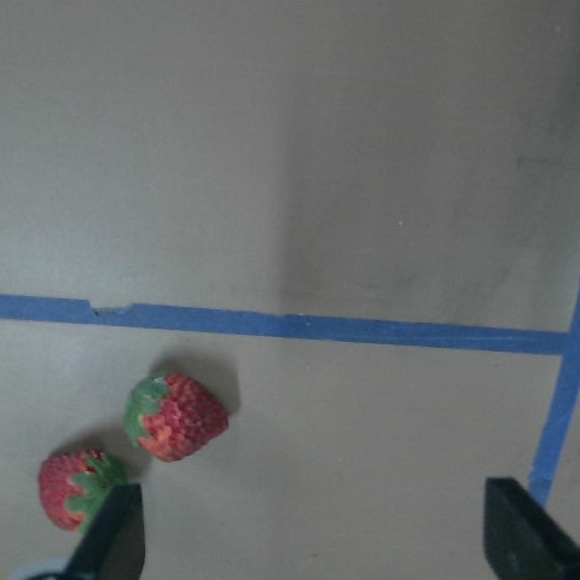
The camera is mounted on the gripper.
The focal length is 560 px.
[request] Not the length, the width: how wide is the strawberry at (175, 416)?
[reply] 0.032m
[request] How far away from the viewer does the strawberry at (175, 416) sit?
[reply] 0.198m
